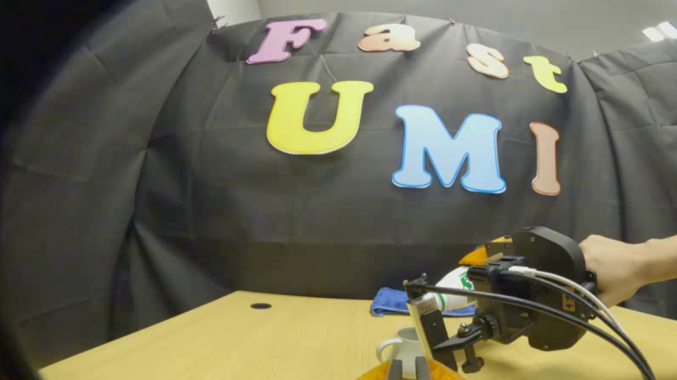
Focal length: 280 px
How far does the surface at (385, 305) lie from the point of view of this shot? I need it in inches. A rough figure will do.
25
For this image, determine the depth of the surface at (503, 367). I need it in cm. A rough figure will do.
27
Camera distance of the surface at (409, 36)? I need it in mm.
999
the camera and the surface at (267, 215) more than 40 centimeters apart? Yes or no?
Yes.
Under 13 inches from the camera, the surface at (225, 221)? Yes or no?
No.
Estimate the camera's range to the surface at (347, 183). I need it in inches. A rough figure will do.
33
